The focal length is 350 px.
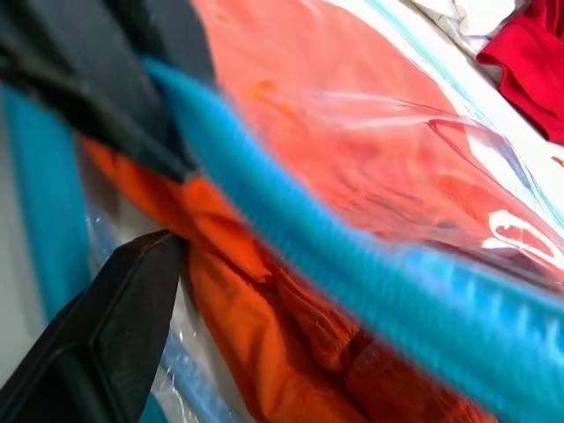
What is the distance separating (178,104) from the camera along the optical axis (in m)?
0.062

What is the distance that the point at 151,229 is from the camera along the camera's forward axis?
101 mm

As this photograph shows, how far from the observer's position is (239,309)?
9.4cm

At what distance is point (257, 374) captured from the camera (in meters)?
0.088

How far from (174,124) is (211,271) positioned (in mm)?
47

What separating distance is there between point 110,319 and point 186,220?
0.114 feet

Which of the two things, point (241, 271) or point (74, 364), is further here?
point (241, 271)

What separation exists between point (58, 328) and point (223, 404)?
1.99 inches

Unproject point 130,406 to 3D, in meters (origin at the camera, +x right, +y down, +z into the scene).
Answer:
(-0.028, 0.037, 0.064)

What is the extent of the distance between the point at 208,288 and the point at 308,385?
1.44 inches

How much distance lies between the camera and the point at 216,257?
0.096 m

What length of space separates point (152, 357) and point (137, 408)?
0.010 metres

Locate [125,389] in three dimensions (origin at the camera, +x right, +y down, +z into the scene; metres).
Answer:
(-0.028, 0.033, 0.063)

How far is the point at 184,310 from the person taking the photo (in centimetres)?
10.1

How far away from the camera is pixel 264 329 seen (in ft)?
0.303

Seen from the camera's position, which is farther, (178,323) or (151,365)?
(178,323)

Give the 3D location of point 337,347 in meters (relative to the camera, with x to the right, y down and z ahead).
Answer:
(0.015, 0.034, 0.086)

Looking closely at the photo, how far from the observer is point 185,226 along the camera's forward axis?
93 millimetres

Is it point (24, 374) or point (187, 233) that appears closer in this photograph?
point (24, 374)

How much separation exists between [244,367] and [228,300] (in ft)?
0.059

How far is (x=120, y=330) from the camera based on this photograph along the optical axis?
6.4 centimetres
